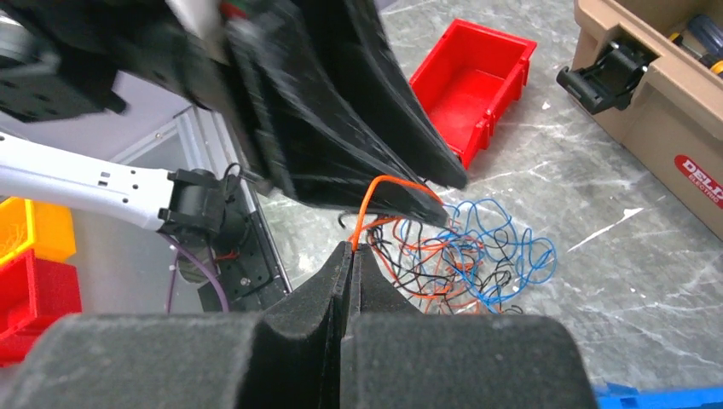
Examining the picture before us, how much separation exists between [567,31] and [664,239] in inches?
12.80

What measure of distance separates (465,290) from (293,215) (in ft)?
0.877

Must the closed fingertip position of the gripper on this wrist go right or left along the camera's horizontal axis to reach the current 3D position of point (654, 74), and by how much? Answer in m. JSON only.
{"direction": "right", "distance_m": 0.253}

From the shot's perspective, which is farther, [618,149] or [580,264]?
[618,149]

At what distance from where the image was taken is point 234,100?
14.9cm

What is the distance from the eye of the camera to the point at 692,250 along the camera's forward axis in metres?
0.403

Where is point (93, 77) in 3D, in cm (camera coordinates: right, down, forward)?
(-14.9, -6.8, 19.9)

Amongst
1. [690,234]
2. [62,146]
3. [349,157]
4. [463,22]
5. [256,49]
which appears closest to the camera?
[256,49]

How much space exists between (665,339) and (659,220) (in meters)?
0.132

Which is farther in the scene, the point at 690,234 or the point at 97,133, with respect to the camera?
the point at 97,133

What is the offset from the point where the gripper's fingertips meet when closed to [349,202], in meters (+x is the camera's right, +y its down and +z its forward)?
(-0.004, -0.019, 0.044)

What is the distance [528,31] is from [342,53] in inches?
20.24

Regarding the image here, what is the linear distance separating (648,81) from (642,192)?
6.57 inches

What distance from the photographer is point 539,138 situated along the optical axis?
1.630 ft

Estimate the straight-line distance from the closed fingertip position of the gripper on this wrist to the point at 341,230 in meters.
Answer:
0.380

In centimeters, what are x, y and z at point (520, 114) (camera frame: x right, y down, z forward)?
(21.4, -12.4, 51.6)

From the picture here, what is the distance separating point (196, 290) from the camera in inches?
21.53

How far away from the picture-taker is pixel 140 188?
409mm

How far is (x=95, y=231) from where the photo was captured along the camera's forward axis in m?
0.648

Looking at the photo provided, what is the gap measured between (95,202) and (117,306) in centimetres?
27.4

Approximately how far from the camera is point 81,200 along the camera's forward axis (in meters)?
0.381

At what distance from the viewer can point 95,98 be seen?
7.90 inches

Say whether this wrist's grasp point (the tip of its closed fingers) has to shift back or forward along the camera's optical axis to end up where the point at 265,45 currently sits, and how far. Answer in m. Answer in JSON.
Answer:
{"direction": "back", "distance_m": 0.029}

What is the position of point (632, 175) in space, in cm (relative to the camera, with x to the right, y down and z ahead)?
(32.3, -3.3, 44.8)

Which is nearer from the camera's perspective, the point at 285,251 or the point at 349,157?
the point at 349,157

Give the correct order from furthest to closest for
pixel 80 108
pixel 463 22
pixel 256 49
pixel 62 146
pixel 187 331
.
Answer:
pixel 62 146
pixel 463 22
pixel 80 108
pixel 256 49
pixel 187 331

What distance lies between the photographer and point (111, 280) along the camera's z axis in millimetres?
598
